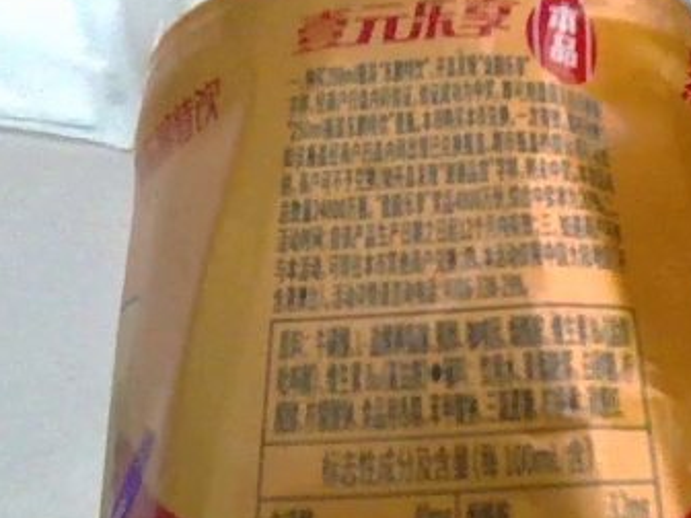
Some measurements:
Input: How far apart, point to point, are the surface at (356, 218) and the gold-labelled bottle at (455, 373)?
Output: 1.3 centimetres
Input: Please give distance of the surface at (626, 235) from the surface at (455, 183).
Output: 1.2 centimetres
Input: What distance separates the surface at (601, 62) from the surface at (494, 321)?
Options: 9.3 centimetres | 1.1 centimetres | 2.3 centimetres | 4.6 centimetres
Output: 2.3 centimetres
